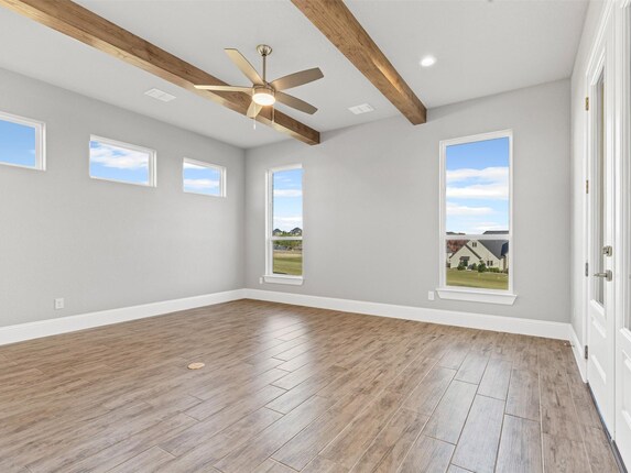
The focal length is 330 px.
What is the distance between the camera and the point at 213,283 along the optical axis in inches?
242

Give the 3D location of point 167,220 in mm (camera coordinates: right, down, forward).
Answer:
(-2403, -259, 5441)

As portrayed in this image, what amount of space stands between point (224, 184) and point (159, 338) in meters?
3.31

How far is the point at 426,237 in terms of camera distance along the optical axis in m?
4.63

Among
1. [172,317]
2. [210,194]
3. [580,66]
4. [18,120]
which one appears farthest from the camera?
[210,194]

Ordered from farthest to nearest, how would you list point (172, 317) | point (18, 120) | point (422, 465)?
point (172, 317) → point (18, 120) → point (422, 465)

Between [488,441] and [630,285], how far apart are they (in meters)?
1.12

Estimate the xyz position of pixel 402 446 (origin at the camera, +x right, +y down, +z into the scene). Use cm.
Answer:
(48, 116, 180)

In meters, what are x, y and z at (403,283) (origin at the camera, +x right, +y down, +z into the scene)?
(1.30, 0.69, 4.80)

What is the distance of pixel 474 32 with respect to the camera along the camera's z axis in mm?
2953

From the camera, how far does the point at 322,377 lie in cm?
274

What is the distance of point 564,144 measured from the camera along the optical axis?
3.69m

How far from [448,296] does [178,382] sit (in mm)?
3415

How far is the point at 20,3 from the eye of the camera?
96.2 inches

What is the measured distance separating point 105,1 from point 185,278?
13.1 ft

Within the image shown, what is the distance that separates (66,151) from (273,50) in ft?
9.95

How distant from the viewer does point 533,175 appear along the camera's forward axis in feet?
12.8

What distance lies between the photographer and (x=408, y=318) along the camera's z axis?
15.5ft

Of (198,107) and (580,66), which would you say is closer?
(580,66)

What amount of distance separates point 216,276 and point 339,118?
11.8 ft

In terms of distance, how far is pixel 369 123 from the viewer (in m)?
5.23

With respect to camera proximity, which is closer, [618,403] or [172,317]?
[618,403]

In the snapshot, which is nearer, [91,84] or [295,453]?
[295,453]
